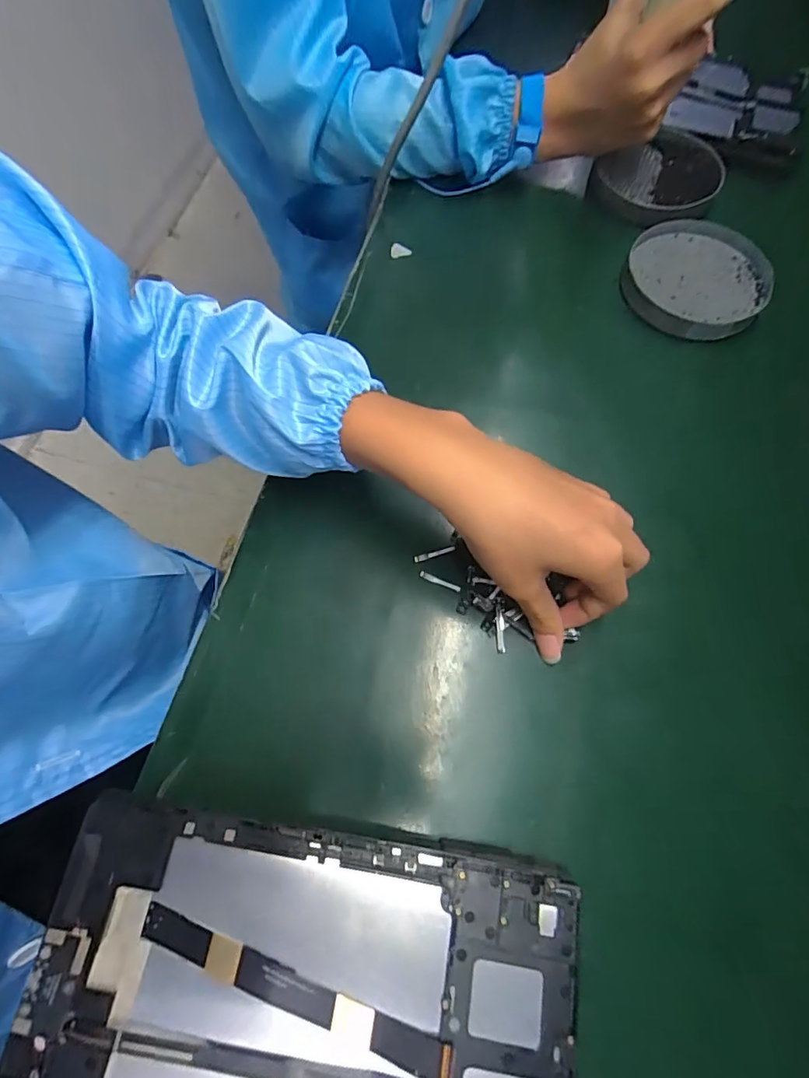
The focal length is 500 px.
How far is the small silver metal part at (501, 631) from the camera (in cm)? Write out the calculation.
Edges: (500, 609), (502, 654)
Actual span ≈ 2.8 cm
Span in the image = √((502 − 500)² + (654 − 609)²) = 45 px
Depth = focal length × actual span / span in the image = 500 × 2.8 / 45 = 31.1 cm
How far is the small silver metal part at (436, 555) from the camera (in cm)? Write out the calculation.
Edges: (413, 561), (455, 547)
Actual span ≈ 2.9 cm
Span in the image = √((455 − 413)² + (561 − 547)²) = 44 px
Depth = focal length × actual span / span in the image = 500 × 2.9 / 44 = 33.0 cm
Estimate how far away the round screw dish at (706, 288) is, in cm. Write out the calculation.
Edges: (619, 280), (774, 280)
Actual span ≈ 13.0 cm
Span in the image = 774 − 619 = 155 px
Depth = focal length × actual span / span in the image = 500 × 13.0 / 155 = 41.9 cm
